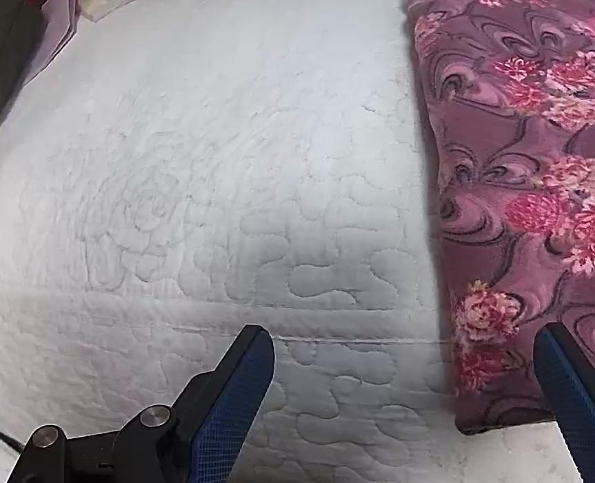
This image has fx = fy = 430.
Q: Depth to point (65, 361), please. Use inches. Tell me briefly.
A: The z-distance from the camera to point (65, 361) is 11.7 inches.
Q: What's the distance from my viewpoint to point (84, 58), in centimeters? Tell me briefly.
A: From the viewpoint of this photo, point (84, 58) is 56.3 centimeters away.
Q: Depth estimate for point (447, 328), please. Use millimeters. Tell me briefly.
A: The depth of point (447, 328) is 219 millimeters.
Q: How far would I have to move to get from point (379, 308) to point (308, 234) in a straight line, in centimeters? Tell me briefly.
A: The 3D distance between point (379, 308) and point (308, 234) comes to 6.7 centimeters.
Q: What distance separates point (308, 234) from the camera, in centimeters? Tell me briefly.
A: From the viewpoint of this photo, point (308, 234) is 27.1 centimeters away.
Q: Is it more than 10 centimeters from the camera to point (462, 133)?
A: yep
